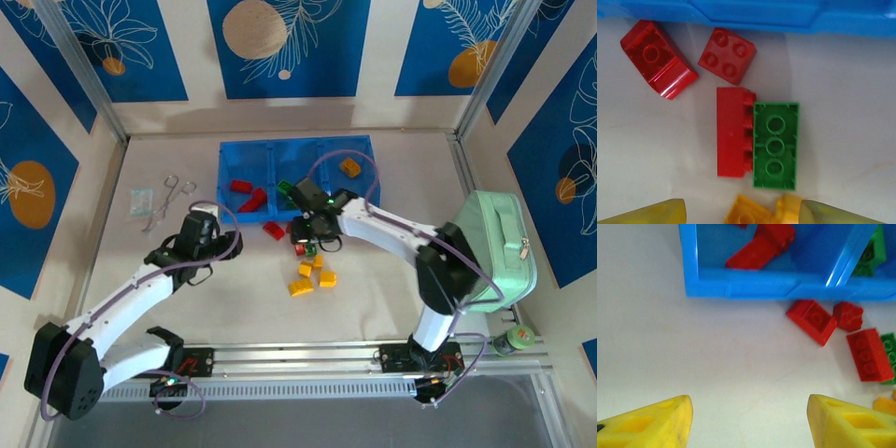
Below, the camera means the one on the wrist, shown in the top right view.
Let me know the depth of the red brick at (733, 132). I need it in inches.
About 5.9 inches
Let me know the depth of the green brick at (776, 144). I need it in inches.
About 6.1 inches
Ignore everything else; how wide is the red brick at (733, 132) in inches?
About 1.0 inches
